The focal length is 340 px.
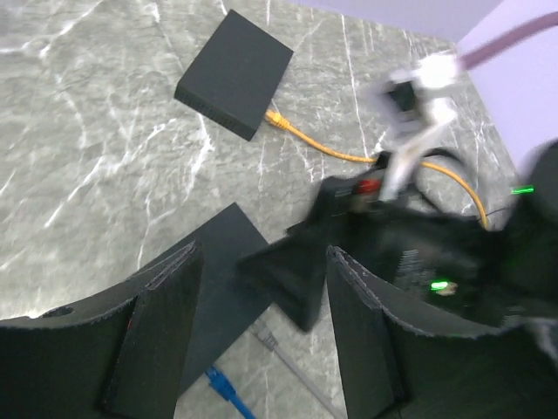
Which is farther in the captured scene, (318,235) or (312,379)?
(312,379)

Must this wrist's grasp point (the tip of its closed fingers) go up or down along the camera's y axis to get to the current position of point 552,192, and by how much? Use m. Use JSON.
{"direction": "up", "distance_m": 0.025}

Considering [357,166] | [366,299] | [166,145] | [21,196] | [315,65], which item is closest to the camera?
[366,299]

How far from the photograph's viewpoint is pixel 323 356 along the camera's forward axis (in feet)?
1.151

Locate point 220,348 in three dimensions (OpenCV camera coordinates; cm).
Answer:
(-4.8, 11.5, 28.6)

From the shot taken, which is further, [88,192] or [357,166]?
[357,166]

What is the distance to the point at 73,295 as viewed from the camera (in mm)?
275

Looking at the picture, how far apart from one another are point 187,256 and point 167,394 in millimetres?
46

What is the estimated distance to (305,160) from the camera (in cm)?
43.8

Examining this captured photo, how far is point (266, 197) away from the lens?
391 mm

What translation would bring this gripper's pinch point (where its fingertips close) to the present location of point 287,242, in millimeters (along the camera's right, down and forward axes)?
(12, 2, 67)

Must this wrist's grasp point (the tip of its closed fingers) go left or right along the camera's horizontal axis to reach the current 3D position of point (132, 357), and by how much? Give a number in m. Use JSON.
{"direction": "left", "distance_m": 0.028}

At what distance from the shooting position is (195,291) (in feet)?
0.457

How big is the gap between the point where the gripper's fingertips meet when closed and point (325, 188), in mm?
52

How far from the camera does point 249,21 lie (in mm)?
449

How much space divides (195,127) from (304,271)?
240 millimetres

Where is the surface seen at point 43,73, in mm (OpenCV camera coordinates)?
(-229, -134, 329)

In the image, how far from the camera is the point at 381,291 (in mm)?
93

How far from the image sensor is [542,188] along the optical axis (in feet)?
0.415

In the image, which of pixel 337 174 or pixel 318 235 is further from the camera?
pixel 337 174

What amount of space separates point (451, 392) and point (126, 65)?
421 millimetres

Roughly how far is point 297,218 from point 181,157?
0.480 ft

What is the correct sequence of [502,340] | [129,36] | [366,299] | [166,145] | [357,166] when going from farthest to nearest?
[357,166]
[129,36]
[166,145]
[366,299]
[502,340]

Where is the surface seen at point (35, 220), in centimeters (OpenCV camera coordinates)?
(-20.2, 0.7, 28.2)

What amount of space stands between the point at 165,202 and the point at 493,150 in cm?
64.1

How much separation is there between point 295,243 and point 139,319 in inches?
5.34

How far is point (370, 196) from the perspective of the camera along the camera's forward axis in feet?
0.607
